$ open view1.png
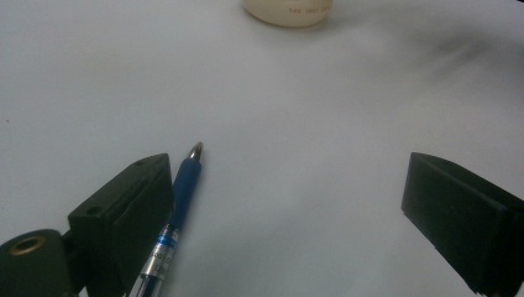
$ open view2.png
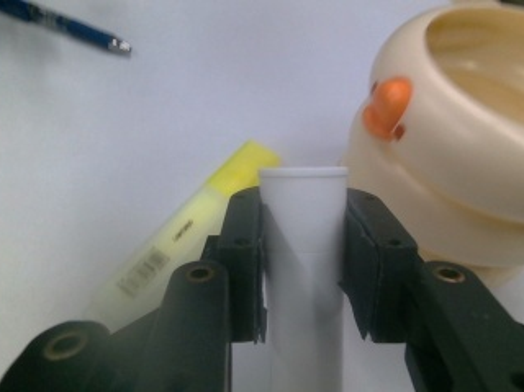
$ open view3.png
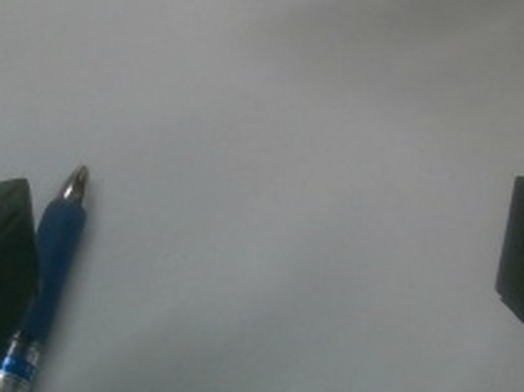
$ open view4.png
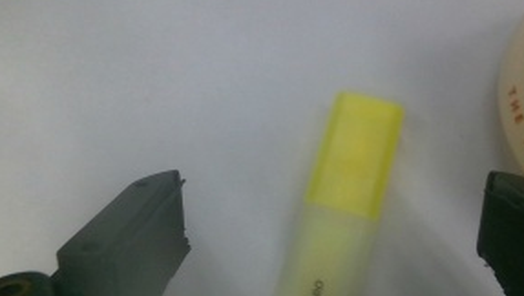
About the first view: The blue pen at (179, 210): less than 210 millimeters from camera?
yes
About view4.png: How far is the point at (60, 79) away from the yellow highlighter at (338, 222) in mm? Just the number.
124
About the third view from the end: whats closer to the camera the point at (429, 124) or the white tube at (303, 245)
white tube at (303, 245)
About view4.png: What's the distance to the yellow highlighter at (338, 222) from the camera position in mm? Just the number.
117
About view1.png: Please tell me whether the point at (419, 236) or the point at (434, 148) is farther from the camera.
point at (434, 148)
